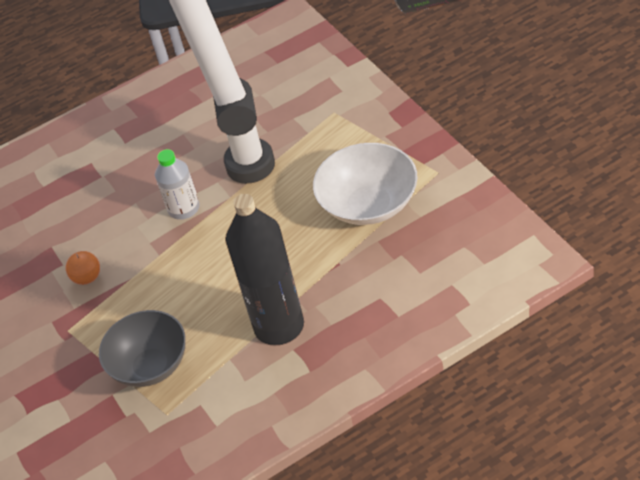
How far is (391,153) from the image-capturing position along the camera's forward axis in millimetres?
2238

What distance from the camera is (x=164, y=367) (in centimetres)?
205.5

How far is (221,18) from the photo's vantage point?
4.000m

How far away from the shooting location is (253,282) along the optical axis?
1.930 m

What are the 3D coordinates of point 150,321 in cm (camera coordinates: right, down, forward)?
(-28.6, 13.7, 208.4)

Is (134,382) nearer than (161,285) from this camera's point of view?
Yes

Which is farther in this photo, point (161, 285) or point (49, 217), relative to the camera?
point (49, 217)

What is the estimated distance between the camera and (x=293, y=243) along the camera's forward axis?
2.197 metres

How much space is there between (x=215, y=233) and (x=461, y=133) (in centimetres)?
142.6

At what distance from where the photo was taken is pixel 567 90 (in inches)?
139.94

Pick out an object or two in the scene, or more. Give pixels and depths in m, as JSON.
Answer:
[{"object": "bowl", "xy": [365, 183], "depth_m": 2.259}]

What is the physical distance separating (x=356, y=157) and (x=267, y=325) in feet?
1.340

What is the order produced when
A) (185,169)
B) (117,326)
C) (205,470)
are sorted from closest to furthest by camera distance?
(205,470)
(117,326)
(185,169)

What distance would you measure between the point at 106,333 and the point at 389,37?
6.600ft

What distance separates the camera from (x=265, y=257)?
188.9 cm

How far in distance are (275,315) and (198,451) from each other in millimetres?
248

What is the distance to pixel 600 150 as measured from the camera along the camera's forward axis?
3385 mm

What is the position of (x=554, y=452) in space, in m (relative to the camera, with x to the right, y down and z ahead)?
(0.533, 0.483, 2.806)
